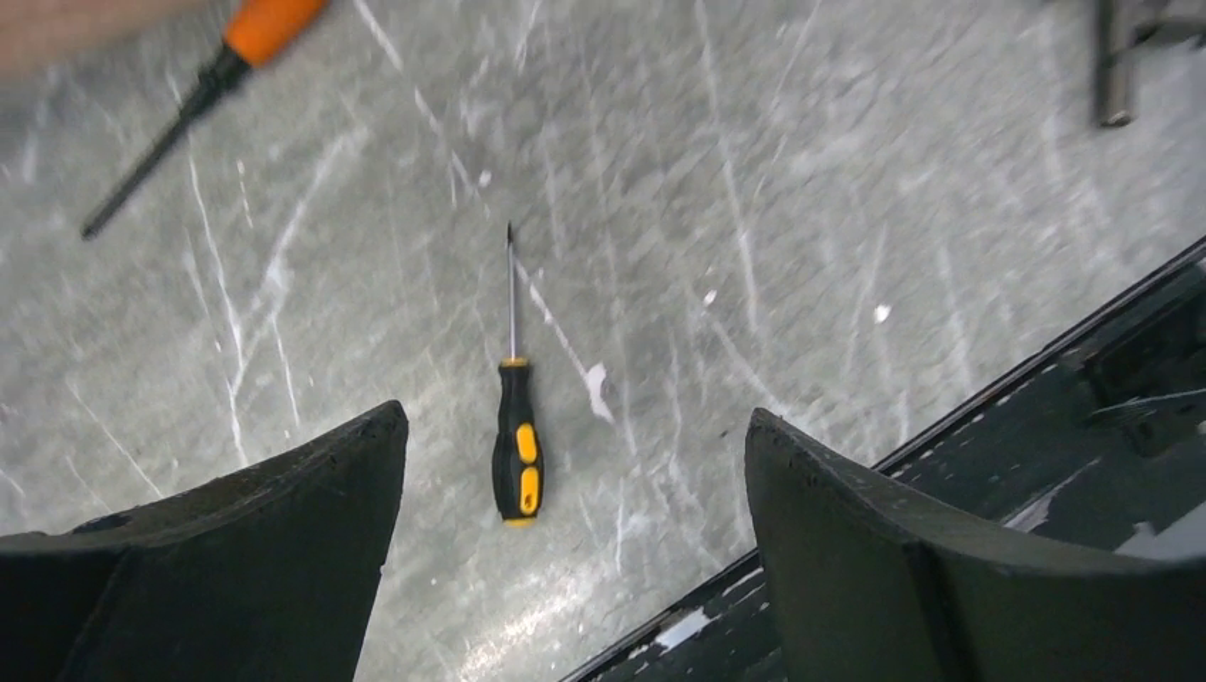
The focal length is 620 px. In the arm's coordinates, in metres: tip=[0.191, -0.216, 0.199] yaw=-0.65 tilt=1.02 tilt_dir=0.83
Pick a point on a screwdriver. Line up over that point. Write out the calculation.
Screwdriver: at (515, 455)
Where the gripper would land: (537, 420)
Offset right in the image ≈ -0.010 m
Offset up in the image ≈ -0.018 m
Image right, in the arm's axes = (cos(yaw), sin(yaw)) = (cos(-0.65), sin(-0.65)) = (0.796, -0.605)
Image up, in the arm's axes = (-sin(yaw), cos(yaw)) = (0.605, 0.796)
Move = offset right × image right + offset up × image up = -0.010 × (0.796, -0.605) + (-0.018) × (0.605, 0.796) = (-0.019, -0.008) m
Target = tip + move = (0.191, -0.216) + (-0.019, -0.008) = (0.172, -0.224) m
Length of the move = √((-0.019)² + (-0.008)²) = 0.021 m
Lined up before the move (within 0.02 m)? 0.021 ≥ 0.02, so no
